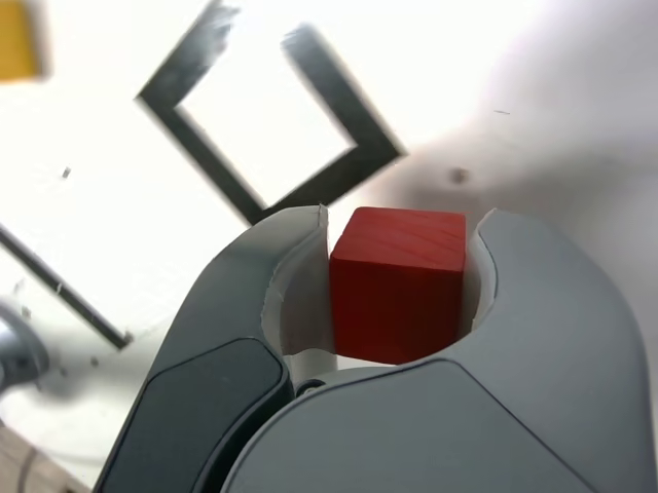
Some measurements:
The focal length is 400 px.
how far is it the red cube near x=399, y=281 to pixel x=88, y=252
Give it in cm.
About 25.4 cm apart.
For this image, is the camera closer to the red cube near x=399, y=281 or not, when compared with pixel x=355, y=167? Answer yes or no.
yes
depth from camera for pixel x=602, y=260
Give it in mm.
I'd estimate 190 mm.
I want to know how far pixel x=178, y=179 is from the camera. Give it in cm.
The camera is 23.0 cm from pixel x=178, y=179.
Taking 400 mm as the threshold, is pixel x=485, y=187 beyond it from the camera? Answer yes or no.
no
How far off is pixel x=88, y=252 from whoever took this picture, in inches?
That's 11.1 in.
